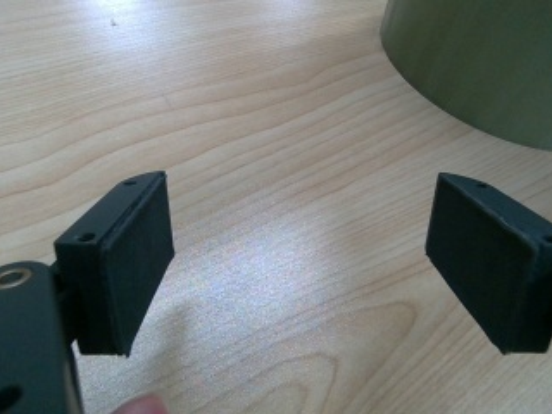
- depth at point (482, 230): 3.4 inches
- estimated depth of point (475, 376): 4.9 inches
- lens-to-point (61, 104) distance: 6.7 inches
- est. distance point (61, 104) to point (195, 249): 3.9 inches
